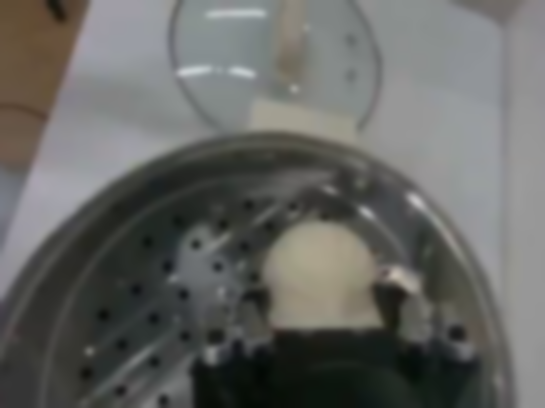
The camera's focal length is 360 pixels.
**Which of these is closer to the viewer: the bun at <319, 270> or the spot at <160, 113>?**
The bun at <319, 270>.

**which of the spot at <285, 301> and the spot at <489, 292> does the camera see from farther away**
The spot at <489, 292>.

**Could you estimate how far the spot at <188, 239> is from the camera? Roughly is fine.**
11 inches.

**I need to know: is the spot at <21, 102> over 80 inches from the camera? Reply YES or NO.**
NO.

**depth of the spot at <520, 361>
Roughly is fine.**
17 inches.

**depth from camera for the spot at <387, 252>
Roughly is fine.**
11 inches.

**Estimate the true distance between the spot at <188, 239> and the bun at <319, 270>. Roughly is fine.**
5 inches.

